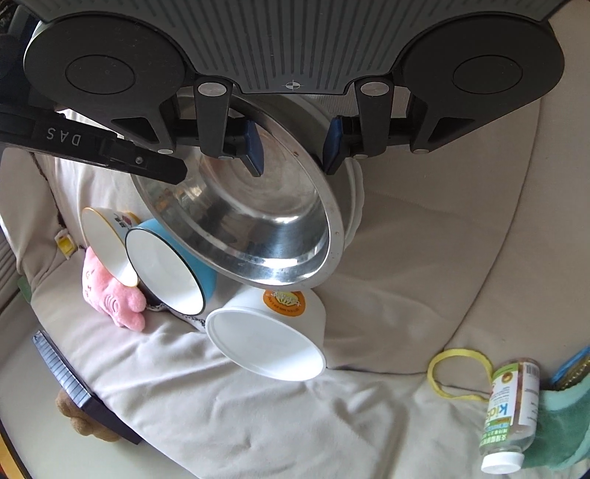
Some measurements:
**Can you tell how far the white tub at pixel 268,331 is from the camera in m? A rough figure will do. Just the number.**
0.36

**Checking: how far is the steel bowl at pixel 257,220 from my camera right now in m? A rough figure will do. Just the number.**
0.21

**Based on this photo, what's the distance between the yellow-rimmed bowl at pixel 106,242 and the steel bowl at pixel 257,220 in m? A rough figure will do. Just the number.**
0.38

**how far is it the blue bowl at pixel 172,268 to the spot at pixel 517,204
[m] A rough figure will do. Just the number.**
0.43

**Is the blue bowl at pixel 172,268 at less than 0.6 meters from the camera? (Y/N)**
Y

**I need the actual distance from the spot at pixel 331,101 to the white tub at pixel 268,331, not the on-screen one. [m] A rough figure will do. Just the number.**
0.30

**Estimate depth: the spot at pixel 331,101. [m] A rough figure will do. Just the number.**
0.20

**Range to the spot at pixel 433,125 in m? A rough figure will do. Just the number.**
0.07

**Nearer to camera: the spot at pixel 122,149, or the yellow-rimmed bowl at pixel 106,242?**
spot at pixel 122,149

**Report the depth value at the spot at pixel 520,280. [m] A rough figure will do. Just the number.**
0.22

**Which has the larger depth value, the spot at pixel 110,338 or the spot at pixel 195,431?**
spot at pixel 110,338

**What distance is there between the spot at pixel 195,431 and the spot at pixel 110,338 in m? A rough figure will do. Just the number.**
0.32

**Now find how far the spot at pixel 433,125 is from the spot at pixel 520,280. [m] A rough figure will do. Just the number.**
0.27

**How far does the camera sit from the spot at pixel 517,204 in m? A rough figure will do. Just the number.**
0.20

